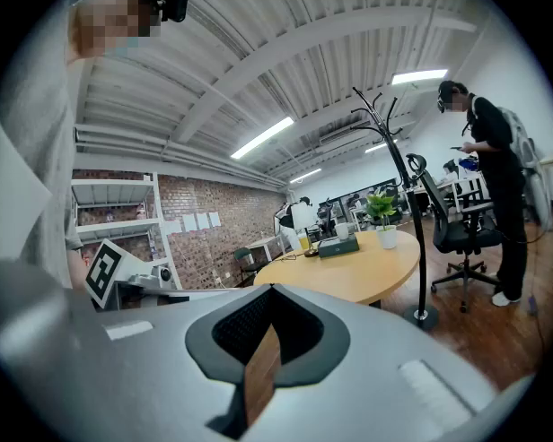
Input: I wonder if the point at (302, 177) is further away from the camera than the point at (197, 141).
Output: Yes
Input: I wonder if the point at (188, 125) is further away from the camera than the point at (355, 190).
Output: No
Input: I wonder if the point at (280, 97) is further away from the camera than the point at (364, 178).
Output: No
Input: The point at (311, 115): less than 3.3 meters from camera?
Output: Yes
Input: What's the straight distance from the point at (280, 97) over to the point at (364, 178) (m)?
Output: 4.1
